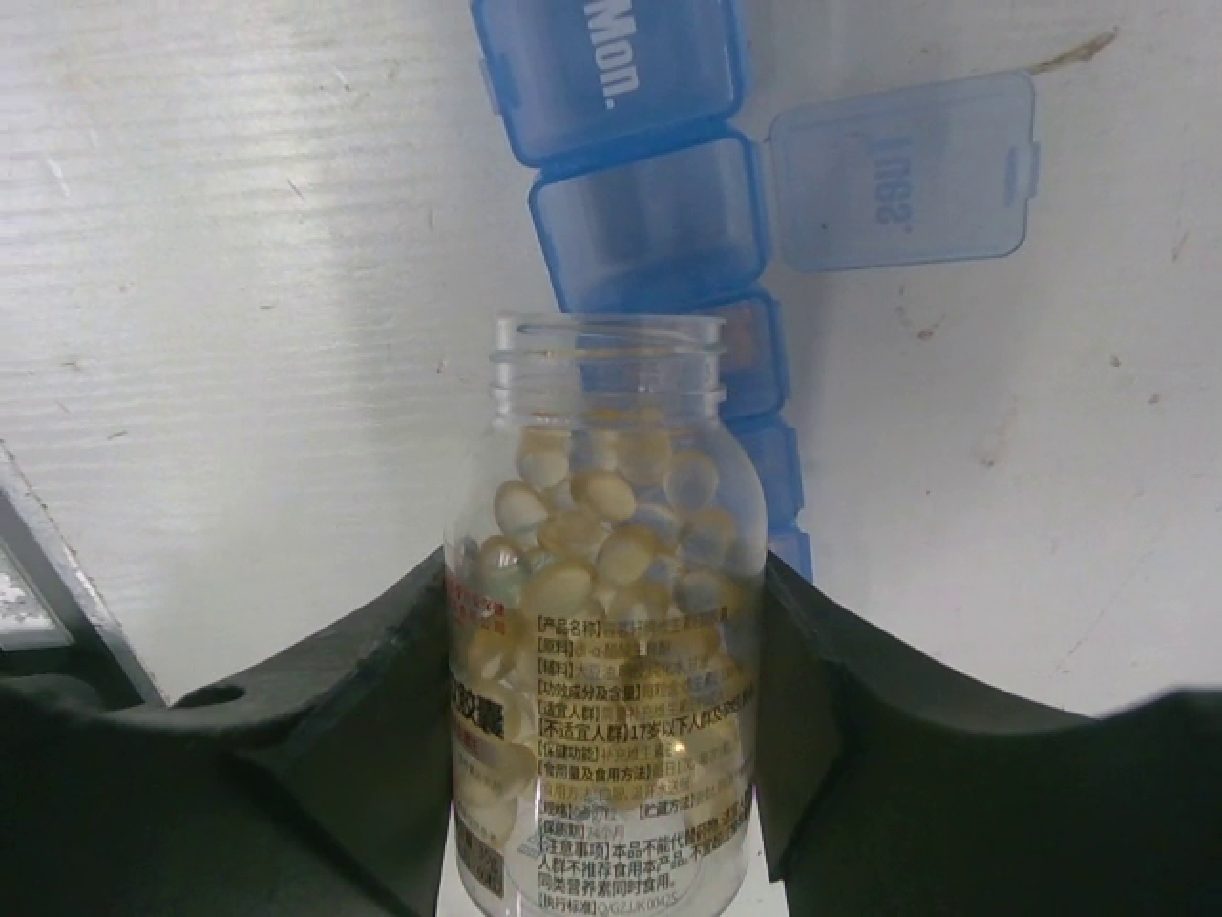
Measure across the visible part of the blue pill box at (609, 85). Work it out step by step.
Physical span ~ 4.0 cm
Edge pixels: (489, 85), (745, 85)
Apparent span = 745 - 489 = 256 px
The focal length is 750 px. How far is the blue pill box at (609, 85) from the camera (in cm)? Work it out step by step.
Depth = focal length * physical span / apparent span = 750 * 4.0 / 256 = 11.7 cm
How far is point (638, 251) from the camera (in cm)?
13.0
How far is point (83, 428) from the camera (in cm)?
17.0
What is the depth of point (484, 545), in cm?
10.6
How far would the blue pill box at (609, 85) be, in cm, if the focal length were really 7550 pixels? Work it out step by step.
Depth = focal length * physical span / apparent span = 7550 * 4.0 / 256 = 118.0 cm
